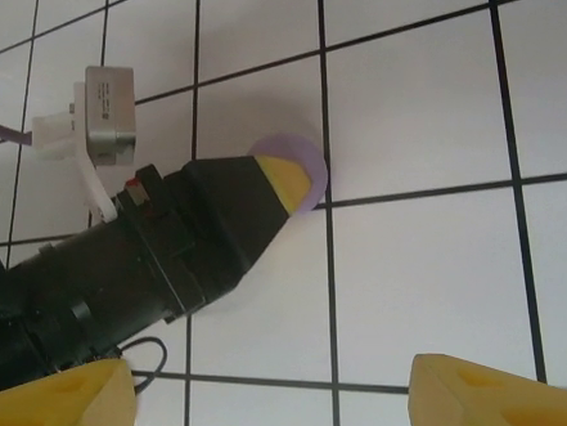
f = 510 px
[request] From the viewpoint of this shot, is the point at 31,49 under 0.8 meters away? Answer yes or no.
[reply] Yes.
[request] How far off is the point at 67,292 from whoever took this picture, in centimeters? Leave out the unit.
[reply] 20.9
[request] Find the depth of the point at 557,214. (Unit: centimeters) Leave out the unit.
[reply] 24.4
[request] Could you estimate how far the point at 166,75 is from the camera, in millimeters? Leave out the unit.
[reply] 380
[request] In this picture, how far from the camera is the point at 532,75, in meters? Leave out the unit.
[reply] 0.260
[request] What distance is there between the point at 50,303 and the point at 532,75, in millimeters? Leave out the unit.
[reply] 253
